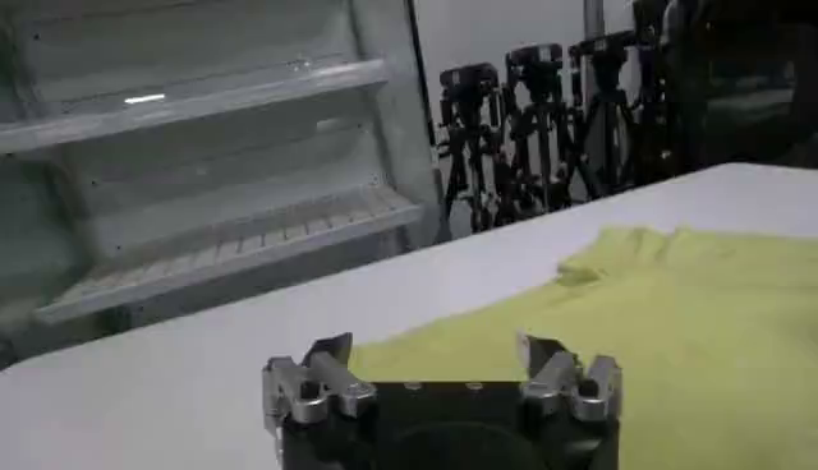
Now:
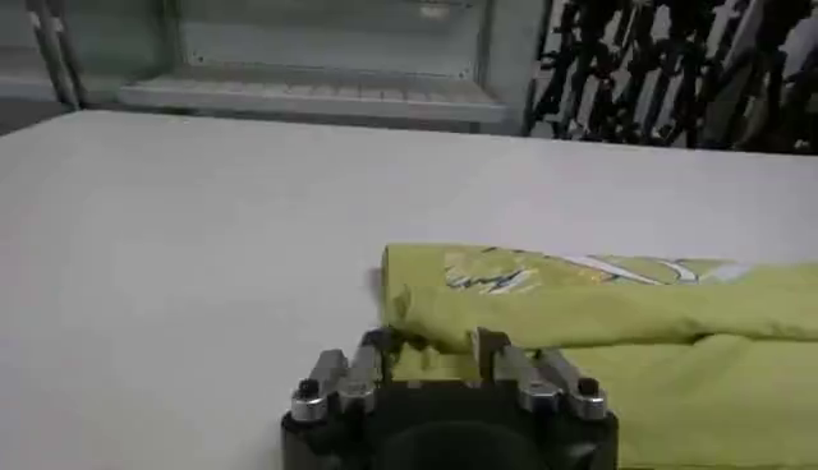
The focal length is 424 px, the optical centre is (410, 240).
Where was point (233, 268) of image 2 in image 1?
out of view
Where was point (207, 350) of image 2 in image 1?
out of view
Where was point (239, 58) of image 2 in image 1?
[158, 233]
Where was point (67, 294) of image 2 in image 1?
out of view
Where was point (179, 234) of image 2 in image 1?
out of view
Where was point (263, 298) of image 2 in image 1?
out of view
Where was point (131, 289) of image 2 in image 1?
out of view
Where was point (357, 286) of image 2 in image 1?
out of view
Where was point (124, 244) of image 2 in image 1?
out of view
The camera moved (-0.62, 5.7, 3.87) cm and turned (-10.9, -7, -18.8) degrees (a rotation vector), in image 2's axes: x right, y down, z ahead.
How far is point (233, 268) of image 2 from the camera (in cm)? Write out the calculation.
In image 1: out of view, so can't triangulate
Estimated depth ≈ 27.2 cm
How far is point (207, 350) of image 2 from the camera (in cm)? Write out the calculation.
In image 1: out of view, so can't triangulate
Estimated depth ≈ 21.4 cm
